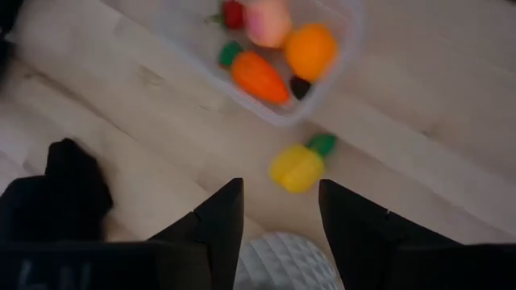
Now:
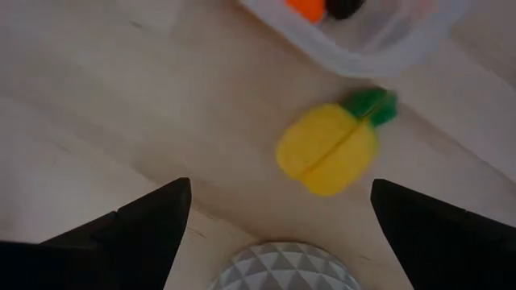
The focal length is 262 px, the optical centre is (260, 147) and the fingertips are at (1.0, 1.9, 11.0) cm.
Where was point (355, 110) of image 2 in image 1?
[308, 145]
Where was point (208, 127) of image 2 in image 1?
[236, 158]
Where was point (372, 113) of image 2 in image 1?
[316, 146]
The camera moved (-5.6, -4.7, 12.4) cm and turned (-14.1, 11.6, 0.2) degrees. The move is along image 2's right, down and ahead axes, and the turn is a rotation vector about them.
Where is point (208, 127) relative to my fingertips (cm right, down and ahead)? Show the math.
Match in image 1: (236, 158)
Lens distortion: small
With the camera's turn undone = (236, 158) rotated by (14.1, -11.6, -0.2) degrees = (179, 92)
Parallax in y = 92 - 127 = -35 px
Pixels from centre = 92 - 147 = -55 px
Depth = (focal length * move down - pixels from centre * move ahead) / parallax = (262 * (-4.7) - (-55) * 12.4) / (-35) = (-1231.4 - (-682)) / (-35) = -549.4 / (-35) = 15.7 cm
Right of the camera = (x - centre x) * depth / focal length = (208 - 260) * 15.7 / 262 = -3.1 cm
Down from the camera = (y - centre y) * depth / focal length = (127 - 147) * 15.7 / 262 = -1.2 cm
From the fingertips = (right, down, depth) - fingertips = (-3.1, -1.2, 15.7) - (1.0, 1.9, 11.0) = (-4.1, -3.1, 4.7) cm
Between the fingers? no
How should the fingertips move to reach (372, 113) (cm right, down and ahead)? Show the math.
Match in image 1: (316, 146)
Lens distortion: small
With the camera's turn undone = (316, 146) rotated by (14.1, -11.6, -0.2) degrees = (263, 81)
Parallax in x = 263 - 372 = -109 px
Pixels from centre = 263 - 260 = 3 px
Depth = (focal length * move right - pixels from centre * move ahead) / parallax = (262 * (-5.6) - 3 * 12.4) / (-109) = (-1467.2 - 37.2) / (-109) = -1504.4 / (-109) = 13.8 cm
Right of the camera = (x - centre x) * depth / focal length = (372 - 260) * 13.8 / 262 = 5.9 cm
Down from the camera = (y - centre y) * depth / focal length = (113 - 147) * 13.8 / 262 = -1.8 cm
From the fingertips = (right, down, depth) - fingertips = (5.9, -1.8, 13.8) - (1.0, 1.9, 11.0) = (4.9, -3.7, 2.8) cm
Between the fingers? no
